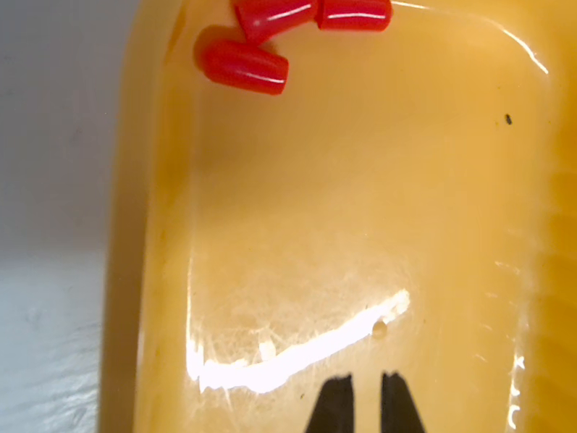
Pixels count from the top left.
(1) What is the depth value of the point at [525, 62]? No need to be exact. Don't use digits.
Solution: Sixteen centimetres
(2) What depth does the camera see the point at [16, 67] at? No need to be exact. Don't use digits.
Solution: Thirteen centimetres
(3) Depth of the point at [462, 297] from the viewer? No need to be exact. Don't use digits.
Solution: Eighteen centimetres
